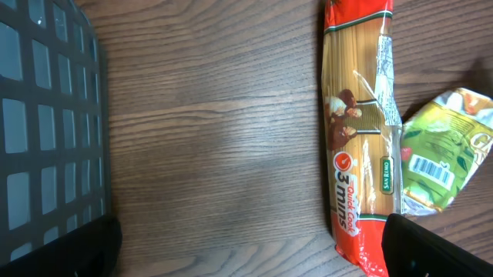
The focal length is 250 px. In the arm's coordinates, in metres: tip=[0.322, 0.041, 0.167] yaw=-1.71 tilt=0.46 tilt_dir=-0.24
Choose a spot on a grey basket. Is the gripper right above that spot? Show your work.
Grey basket: at (54, 116)
Where the gripper would land: (238, 171)
Offset right in the image ~ -0.116 m
Offset up in the image ~ 0.046 m
Image right, in the arm's axes = (cos(yaw), sin(yaw)) = (cos(-1.71), sin(-1.71)) = (-0.139, -0.990)
Image up, in the arm's axes = (-sin(yaw), cos(yaw)) = (0.990, -0.139)
Move = offset right * image right + offset up * image up = -0.116 * (-0.139, -0.990) + 0.046 * (0.990, -0.139) = (0.062, 0.108) m
Goal = tip + move = (0.322, 0.041) + (0.062, 0.108) = (0.384, 0.149) m
Length of the move = sqrt(0.062**2 + 0.108**2) = 0.125 m
Lined up (within 0.02 m)? 0.125 >= 0.02, so no
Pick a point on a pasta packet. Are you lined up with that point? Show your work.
Pasta packet: at (363, 123)
Where the gripper would land: (238, 171)
Offset right in the image ~ 0.110 m
Offset up in the image ~ 0.050 m
Image right, in the arm's axes = (cos(yaw), sin(yaw)) = (cos(-1.71), sin(-1.71)) = (-0.139, -0.990)
Image up, in the arm's axes = (-sin(yaw), cos(yaw)) = (0.990, -0.139)
Move = offset right * image right + offset up * image up = 0.110 * (-0.139, -0.990) + 0.050 * (0.990, -0.139) = (0.034, -0.116) m
Goal = tip + move = (0.322, 0.041) + (0.034, -0.116) = (0.356, -0.075) m
Length of the move = sqrt(0.034**2 + (-0.116)**2) = 0.121 m
Lined up (within 0.02 m)? 0.121 >= 0.02, so no
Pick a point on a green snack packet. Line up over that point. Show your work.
Green snack packet: at (447, 141)
Where the gripper would land: (238, 171)
Offset right in the image ~ 0.196 m
Offset up in the image ~ 0.036 m
Image right, in the arm's axes = (cos(yaw), sin(yaw)) = (cos(-1.71), sin(-1.71)) = (-0.139, -0.990)
Image up, in the arm's axes = (-sin(yaw), cos(yaw)) = (0.990, -0.139)
Move = offset right * image right + offset up * image up = 0.196 * (-0.139, -0.990) + 0.036 * (0.990, -0.139) = (0.008, -0.199) m
Goal = tip + move = (0.322, 0.041) + (0.008, -0.199) = (0.330, -0.158) m
Length of the move = sqrt(0.008**2 + (-0.199)**2) = 0.199 m
Lined up already (within 0.02 m)? 0.199 >= 0.02, so no
